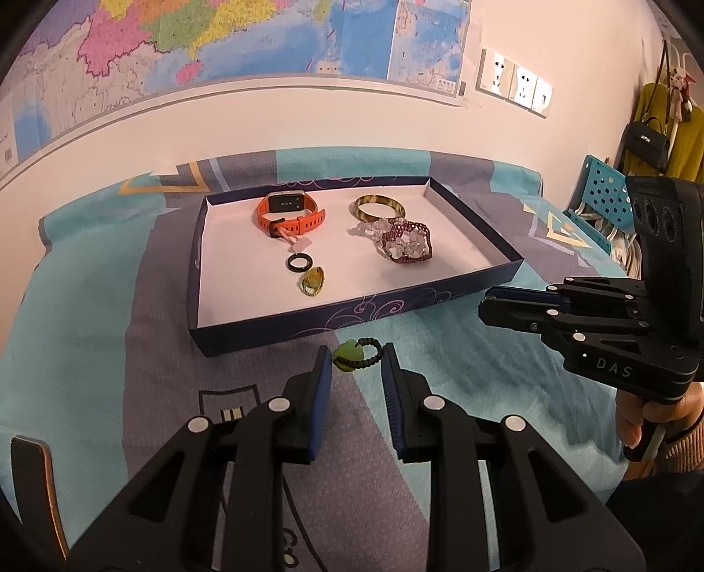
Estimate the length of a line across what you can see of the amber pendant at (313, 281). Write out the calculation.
Physical size: about 2.4 cm
Opposite edges: (303, 292), (323, 271)
Size in the image = sqrt((323 - 303)^2 + (292 - 271)^2) = 29 px
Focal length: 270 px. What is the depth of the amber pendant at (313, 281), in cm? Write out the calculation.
Depth = focal length * physical size / size in the image = 270 * 2.4 / 29 = 22.3 cm
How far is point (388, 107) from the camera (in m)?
0.348
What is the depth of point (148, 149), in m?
0.258
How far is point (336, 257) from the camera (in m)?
0.250
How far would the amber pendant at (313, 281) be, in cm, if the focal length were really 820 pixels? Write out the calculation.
Depth = focal length * physical size / size in the image = 820 * 2.4 / 29 = 67.9 cm
